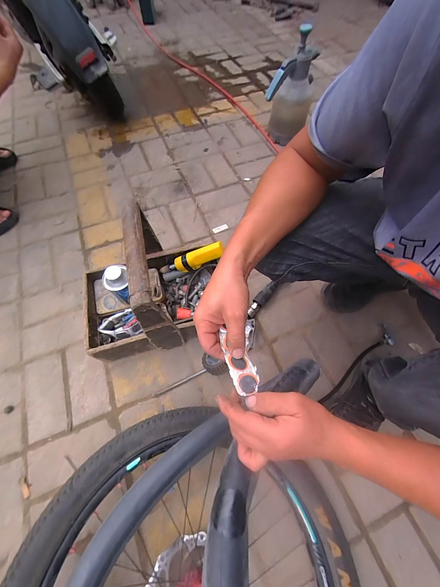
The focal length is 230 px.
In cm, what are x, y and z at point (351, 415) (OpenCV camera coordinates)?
(27.0, 25.0, 48.0)

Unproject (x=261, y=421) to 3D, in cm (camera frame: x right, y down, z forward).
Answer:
(4.5, 13.7, 25.0)

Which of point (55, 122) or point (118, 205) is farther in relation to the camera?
point (55, 122)

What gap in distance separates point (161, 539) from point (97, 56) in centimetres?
130.9

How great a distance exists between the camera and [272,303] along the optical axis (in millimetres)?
667

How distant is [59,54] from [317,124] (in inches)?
40.20

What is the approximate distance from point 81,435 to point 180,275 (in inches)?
17.35

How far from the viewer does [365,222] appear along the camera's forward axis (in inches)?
14.79

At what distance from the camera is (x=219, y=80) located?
3.941 feet

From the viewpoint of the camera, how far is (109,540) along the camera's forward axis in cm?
33.3

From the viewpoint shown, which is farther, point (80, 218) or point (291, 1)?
point (291, 1)

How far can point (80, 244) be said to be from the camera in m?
0.759

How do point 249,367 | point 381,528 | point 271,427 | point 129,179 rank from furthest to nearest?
point 129,179, point 381,528, point 249,367, point 271,427

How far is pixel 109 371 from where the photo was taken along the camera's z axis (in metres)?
0.584

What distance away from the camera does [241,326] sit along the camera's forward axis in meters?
0.285

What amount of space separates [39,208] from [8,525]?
0.859 metres

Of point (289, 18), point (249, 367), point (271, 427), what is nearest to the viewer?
point (271, 427)

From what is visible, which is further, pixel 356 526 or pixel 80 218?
pixel 80 218

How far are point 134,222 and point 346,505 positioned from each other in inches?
27.52

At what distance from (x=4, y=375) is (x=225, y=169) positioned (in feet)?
3.127

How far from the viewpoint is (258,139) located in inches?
39.48

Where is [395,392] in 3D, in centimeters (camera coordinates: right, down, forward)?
(24.2, 13.6, 32.1)

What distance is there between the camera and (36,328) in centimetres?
63.2
